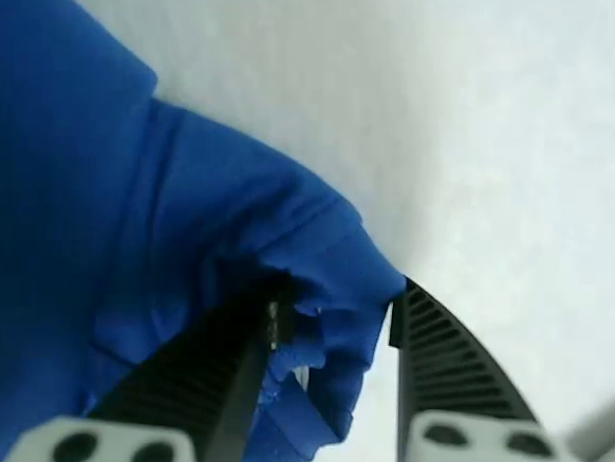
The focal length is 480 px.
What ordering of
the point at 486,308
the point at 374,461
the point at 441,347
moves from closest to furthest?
1. the point at 441,347
2. the point at 486,308
3. the point at 374,461

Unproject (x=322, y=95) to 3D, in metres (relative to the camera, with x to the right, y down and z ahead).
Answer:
(0.003, -0.030, 0.105)

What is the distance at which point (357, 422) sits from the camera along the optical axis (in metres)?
0.144

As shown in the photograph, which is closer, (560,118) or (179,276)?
(560,118)

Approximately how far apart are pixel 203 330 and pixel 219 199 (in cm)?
3.1

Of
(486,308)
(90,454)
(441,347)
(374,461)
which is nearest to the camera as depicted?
(90,454)

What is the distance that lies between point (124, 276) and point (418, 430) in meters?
0.085

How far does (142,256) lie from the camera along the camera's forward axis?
12.3 centimetres

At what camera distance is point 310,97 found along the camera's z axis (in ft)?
0.345

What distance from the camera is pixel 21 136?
0.365ft

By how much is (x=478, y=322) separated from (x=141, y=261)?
0.090m

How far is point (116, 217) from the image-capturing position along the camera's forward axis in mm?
119

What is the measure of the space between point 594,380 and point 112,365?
0.137m

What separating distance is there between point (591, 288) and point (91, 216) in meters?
0.128

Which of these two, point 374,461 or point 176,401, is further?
point 374,461

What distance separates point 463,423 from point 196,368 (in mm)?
51

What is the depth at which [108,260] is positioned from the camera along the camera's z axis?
12.5cm

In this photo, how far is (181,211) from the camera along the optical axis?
117 millimetres

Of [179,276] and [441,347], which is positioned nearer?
[441,347]

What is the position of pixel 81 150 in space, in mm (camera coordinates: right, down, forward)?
(-52, -19, 112)

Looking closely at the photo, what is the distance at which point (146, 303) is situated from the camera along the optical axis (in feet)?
0.423

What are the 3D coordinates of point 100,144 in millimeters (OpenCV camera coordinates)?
(-48, -20, 111)

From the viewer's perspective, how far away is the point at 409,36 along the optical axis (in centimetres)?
9.9
